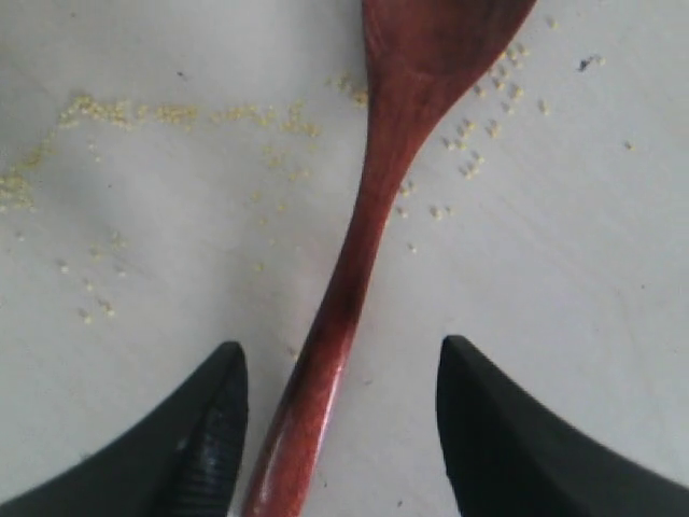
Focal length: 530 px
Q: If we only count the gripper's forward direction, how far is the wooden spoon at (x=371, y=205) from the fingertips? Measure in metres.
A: 0.029
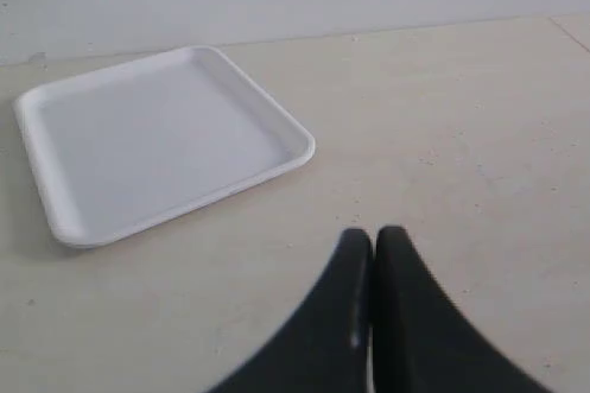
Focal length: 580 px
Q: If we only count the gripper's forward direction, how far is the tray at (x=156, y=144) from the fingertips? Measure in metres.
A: 0.359
